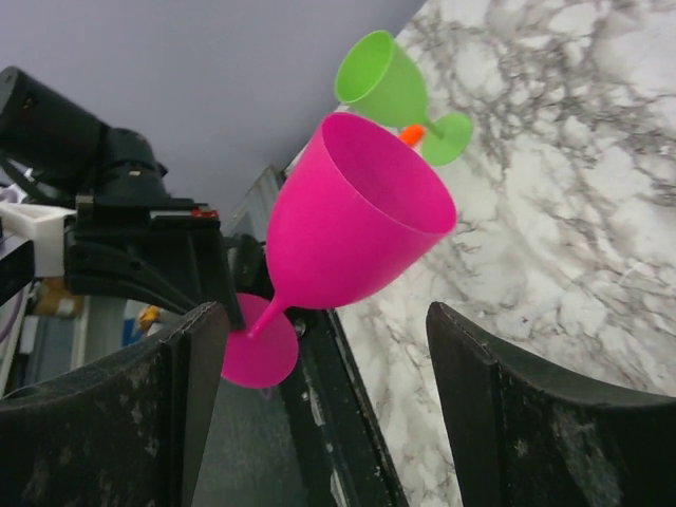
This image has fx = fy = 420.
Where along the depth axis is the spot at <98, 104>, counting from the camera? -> Approximately 670 millimetres
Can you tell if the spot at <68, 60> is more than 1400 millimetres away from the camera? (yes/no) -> No
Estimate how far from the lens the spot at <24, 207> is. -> Approximately 264 millimetres
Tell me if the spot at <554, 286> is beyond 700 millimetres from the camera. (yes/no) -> No
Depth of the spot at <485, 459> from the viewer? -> Approximately 88 millimetres
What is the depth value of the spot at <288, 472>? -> Approximately 569 millimetres
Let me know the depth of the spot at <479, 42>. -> Approximately 557 millimetres
